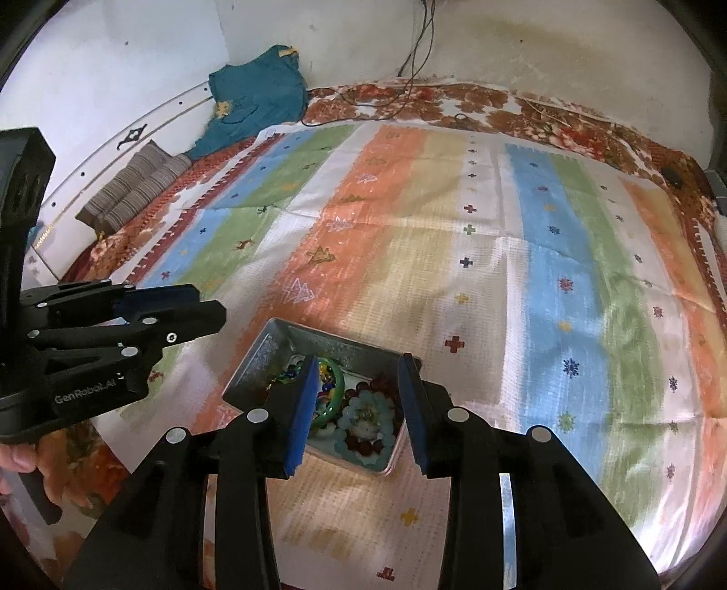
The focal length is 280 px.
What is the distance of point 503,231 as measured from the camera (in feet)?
1.15

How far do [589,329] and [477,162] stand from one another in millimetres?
389

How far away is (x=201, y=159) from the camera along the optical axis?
0.71m

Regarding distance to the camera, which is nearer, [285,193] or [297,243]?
[297,243]

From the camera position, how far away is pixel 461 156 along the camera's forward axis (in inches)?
19.68

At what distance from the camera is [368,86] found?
0.81 m

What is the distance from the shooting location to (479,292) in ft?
0.98

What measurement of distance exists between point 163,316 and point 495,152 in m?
0.65

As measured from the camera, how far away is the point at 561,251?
32.1cm

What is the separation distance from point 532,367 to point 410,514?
17.9 cm

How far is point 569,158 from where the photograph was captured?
0.49 metres

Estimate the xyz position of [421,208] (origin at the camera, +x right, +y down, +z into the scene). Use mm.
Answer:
(89, -135, 404)

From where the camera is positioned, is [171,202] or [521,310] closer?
[521,310]

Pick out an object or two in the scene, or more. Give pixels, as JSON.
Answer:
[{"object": "pale blue bracelet", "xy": [363, 417]}]

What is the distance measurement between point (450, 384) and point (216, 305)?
208 millimetres

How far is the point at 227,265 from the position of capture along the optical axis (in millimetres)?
384

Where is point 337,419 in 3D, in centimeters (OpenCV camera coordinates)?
(-2.3, 11.1, 23.5)

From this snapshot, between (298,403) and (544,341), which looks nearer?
(298,403)
